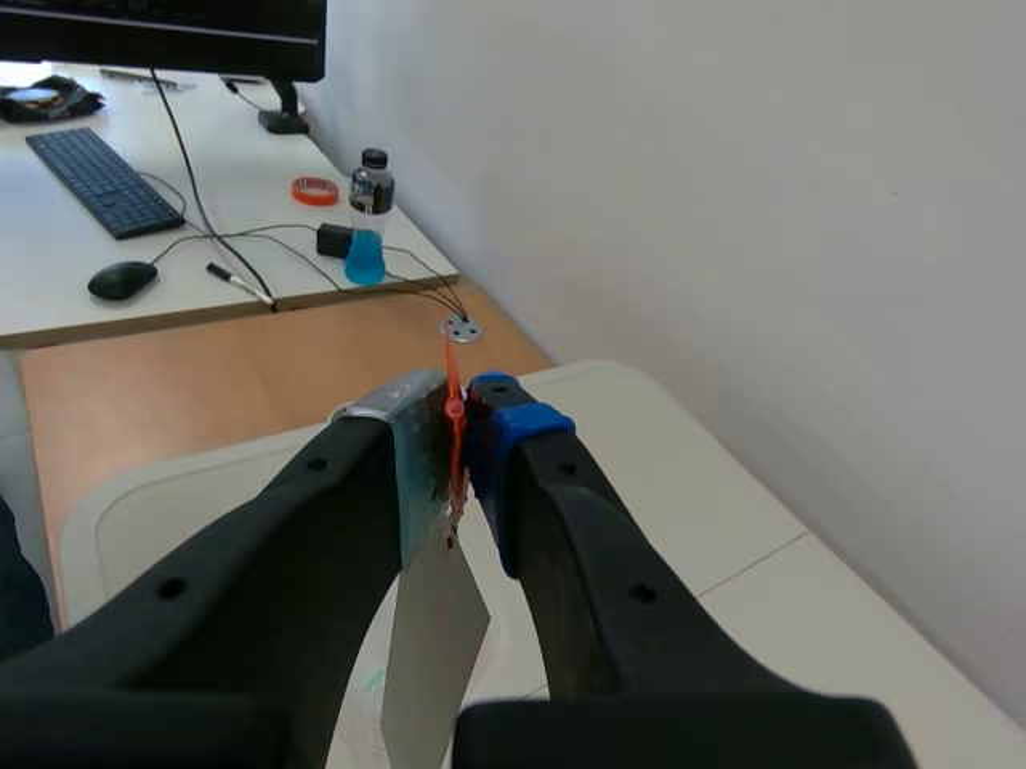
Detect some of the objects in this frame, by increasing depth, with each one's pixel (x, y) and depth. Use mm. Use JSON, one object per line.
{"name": "black computer mouse", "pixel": [119, 281], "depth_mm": 911}
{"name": "plastic bottle", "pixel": [371, 186], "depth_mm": 982}
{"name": "black keyboard", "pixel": [125, 205], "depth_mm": 1080}
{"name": "black power adapter", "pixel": [334, 241], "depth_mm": 1111}
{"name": "orange tape roll", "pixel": [306, 189], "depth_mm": 1290}

